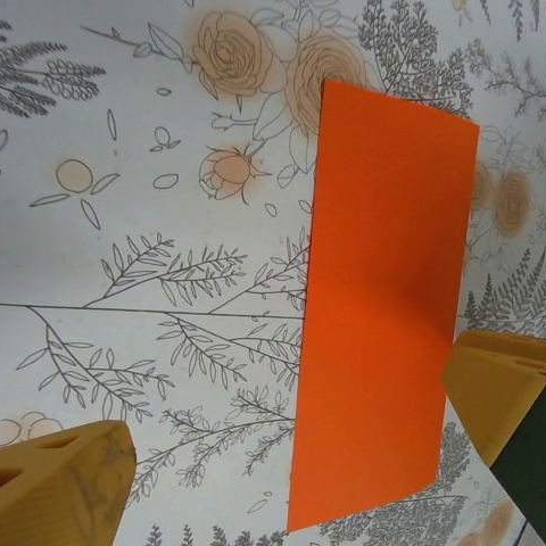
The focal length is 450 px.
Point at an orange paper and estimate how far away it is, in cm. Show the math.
Pixel: (395, 170)
Edge pixels: (359, 511), (402, 101)
Apparent span = √((402 − 359)² + (511 − 101)²) = 412 px
Real span ≈ 20.4 cm
Depth = focal length × real span / apparent span = 450 × 20.4 / 412 = 22.3 cm
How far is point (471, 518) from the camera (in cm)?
30.6
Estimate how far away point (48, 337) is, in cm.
13.0
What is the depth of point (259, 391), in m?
0.180
